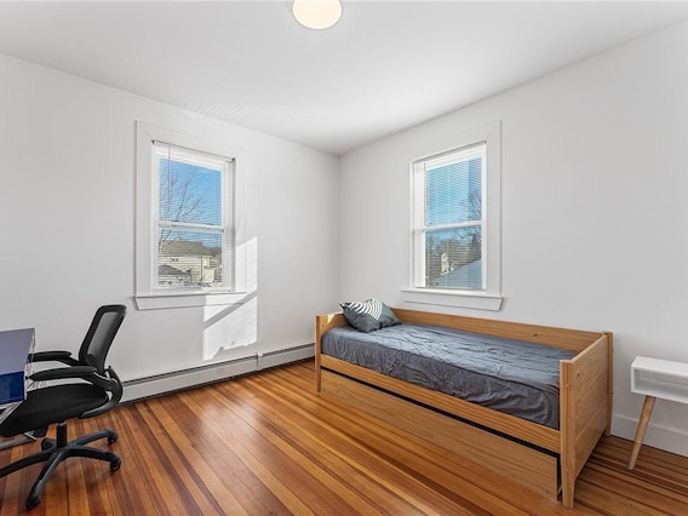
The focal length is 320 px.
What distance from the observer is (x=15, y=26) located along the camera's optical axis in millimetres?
1958

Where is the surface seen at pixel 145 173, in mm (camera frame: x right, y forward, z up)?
(-1791, 2819, 759)

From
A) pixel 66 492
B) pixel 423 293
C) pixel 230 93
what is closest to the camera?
pixel 66 492

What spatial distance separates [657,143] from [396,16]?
189 centimetres

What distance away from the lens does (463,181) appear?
3298mm

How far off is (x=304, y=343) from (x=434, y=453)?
225 cm

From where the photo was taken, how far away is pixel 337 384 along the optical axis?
2.90 meters

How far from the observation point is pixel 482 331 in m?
3.00

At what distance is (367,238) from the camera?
4.12 meters

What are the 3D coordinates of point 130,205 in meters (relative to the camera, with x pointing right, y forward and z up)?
(-1.89, 2.75, 0.46)

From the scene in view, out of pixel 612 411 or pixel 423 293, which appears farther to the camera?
pixel 423 293

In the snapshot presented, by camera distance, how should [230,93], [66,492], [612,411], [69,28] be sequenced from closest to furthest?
1. [66,492]
2. [69,28]
3. [612,411]
4. [230,93]

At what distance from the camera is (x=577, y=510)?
1636mm

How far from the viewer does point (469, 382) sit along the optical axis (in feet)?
6.77

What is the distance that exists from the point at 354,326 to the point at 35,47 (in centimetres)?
327

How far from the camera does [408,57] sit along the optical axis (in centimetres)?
239

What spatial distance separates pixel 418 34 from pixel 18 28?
260 centimetres

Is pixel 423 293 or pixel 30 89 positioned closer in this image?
pixel 30 89

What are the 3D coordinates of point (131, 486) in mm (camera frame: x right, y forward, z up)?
(-1156, 1690, -1240)

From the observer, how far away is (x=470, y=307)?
3.10 meters

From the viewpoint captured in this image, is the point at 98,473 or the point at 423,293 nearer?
the point at 98,473

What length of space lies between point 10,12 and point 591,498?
428 cm

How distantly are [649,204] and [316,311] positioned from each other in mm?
3280
